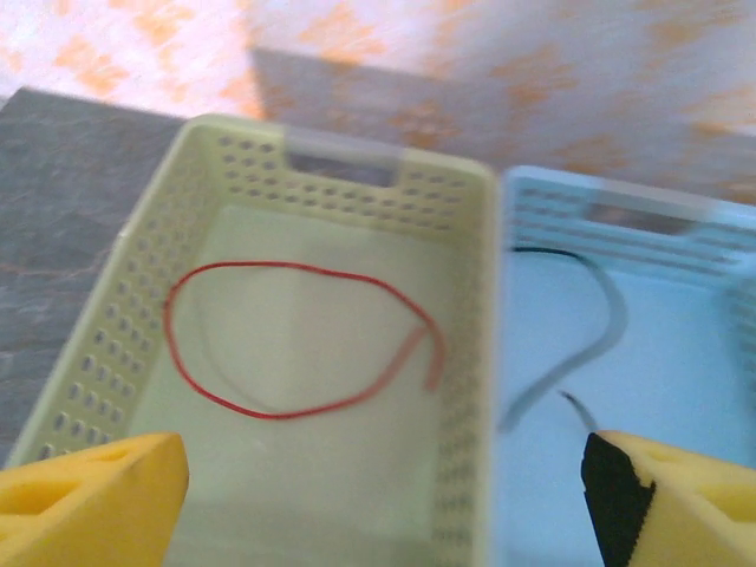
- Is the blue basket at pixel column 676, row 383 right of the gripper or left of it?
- I'm going with right.
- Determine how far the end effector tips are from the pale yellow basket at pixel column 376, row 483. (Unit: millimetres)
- It's 206 millimetres.
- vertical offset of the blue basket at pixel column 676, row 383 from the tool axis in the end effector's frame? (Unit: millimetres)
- Move the gripper 136 millimetres down.
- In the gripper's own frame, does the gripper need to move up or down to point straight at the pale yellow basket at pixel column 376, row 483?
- It's down.
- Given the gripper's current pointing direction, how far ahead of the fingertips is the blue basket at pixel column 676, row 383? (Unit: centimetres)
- 20.1 centimetres from the fingertips.
